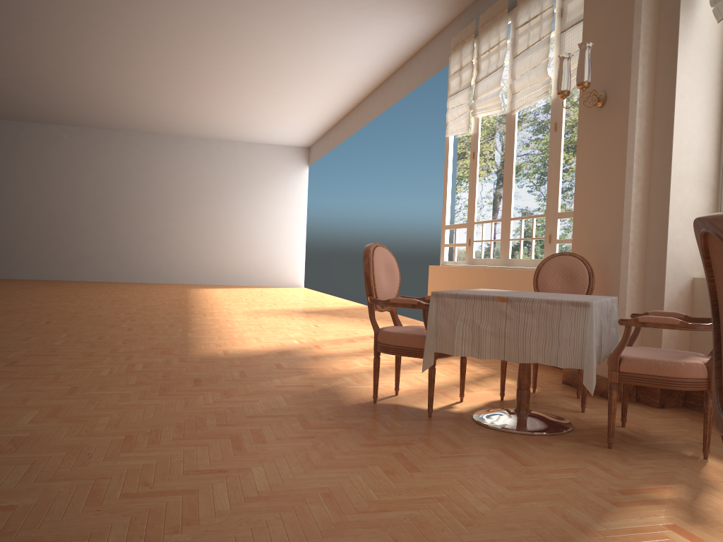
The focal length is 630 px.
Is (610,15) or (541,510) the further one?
(610,15)

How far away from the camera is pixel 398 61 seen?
9881 mm

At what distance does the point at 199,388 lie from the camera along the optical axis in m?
3.81

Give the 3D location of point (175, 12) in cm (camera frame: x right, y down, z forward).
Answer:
(-246, -352, 827)

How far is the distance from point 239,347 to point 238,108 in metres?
9.11

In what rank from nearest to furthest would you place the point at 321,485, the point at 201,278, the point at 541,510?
1. the point at 541,510
2. the point at 321,485
3. the point at 201,278

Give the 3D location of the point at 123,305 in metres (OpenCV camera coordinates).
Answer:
(-3.61, 0.40, 9.52)

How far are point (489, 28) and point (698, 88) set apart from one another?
11.4ft

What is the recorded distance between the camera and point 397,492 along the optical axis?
2.22m

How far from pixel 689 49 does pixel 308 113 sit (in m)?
10.7

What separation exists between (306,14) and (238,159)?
9565mm

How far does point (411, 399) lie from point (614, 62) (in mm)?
2521

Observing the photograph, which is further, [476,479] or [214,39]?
[214,39]

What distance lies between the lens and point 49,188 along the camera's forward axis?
16.1 metres

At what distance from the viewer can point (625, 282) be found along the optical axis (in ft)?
12.8

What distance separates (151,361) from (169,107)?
10.3 m

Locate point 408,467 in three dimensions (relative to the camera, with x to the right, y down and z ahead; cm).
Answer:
(19, 75, 250)

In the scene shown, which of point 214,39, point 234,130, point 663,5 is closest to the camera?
point 663,5

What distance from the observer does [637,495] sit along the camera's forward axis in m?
2.29

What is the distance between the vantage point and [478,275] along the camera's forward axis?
6627 mm

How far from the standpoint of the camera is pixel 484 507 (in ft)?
6.93

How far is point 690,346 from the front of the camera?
150 inches

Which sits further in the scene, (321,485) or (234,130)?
(234,130)
